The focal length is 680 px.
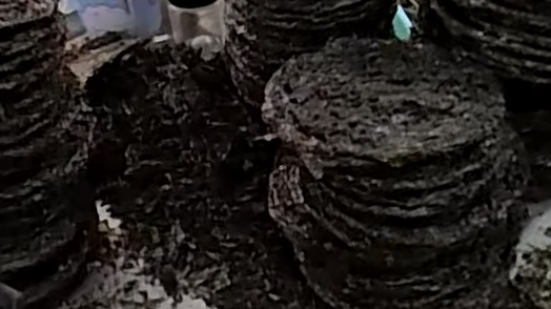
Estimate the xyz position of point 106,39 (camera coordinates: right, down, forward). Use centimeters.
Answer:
(-24.5, -16.7, 95.3)

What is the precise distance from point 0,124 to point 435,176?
14.90 inches

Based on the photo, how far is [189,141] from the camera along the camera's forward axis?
823mm

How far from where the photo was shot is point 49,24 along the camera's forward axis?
0.602 m

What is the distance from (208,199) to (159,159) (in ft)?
0.274

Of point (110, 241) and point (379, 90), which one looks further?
point (110, 241)

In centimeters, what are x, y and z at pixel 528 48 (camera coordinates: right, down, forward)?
(24.0, -10.3, 66.0)

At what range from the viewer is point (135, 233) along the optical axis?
0.808 m

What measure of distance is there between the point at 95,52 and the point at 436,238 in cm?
55.4

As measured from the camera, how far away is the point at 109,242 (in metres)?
0.811

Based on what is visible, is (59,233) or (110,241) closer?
(59,233)

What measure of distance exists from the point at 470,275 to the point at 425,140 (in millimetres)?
166

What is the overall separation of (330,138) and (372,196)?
61mm

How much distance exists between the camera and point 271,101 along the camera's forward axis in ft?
2.121

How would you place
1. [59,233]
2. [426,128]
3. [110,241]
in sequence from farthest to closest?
[110,241]
[59,233]
[426,128]

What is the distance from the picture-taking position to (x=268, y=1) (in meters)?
0.711

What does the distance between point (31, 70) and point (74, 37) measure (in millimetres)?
537

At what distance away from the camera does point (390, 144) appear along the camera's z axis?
572mm

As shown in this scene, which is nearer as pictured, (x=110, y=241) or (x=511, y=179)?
(x=511, y=179)

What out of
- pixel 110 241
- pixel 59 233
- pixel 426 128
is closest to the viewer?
pixel 426 128

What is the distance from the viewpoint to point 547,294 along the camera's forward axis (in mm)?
740

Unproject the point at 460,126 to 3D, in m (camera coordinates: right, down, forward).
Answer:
(0.155, -0.025, 0.585)

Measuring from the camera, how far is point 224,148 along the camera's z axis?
31.49 inches
